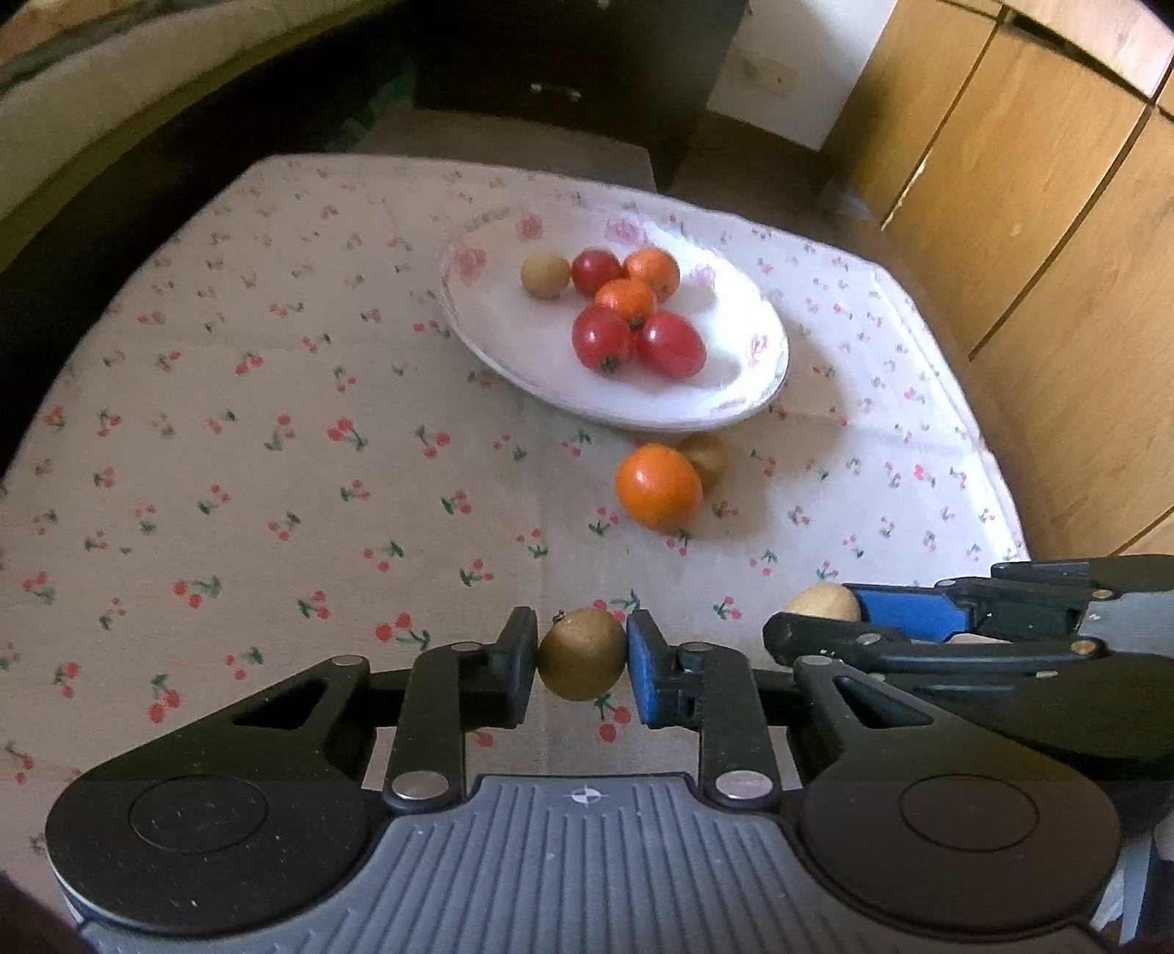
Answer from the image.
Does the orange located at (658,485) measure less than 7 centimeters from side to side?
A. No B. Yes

B

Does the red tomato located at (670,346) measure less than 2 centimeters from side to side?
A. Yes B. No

B

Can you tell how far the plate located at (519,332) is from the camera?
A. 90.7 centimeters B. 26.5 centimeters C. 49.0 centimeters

B

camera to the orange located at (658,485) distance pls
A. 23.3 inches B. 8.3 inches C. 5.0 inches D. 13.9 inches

B

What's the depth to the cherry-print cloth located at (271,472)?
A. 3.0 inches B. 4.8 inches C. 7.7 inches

C

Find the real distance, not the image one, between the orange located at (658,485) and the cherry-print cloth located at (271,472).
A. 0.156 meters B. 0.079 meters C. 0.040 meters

A

